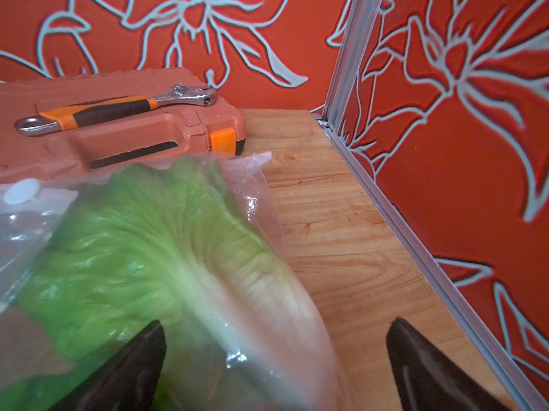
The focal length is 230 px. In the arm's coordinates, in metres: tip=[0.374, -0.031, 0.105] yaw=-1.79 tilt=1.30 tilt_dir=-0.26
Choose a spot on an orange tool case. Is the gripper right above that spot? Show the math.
Orange tool case: at (73, 147)
Where the gripper would land: (260, 387)
Gap right in the image ~ -0.194 m
Gap up in the image ~ 0.159 m
Image right, in the arm's axes = (cos(yaw), sin(yaw)) = (cos(-1.79), sin(-1.79)) = (-0.217, -0.976)
Image up, in the arm's axes = (-sin(yaw), cos(yaw)) = (0.976, -0.217)
Move = gap right * image right + gap up * image up = -0.194 * (-0.217, -0.976) + 0.159 * (0.976, -0.217) = (0.197, 0.155) m
Goal = tip + move = (0.374, -0.031) + (0.197, 0.155) = (0.571, 0.124) m
Length of the move = sqrt(0.197**2 + 0.155**2) = 0.251 m
Lined up (within 0.02 m)? 0.251 >= 0.02, so no
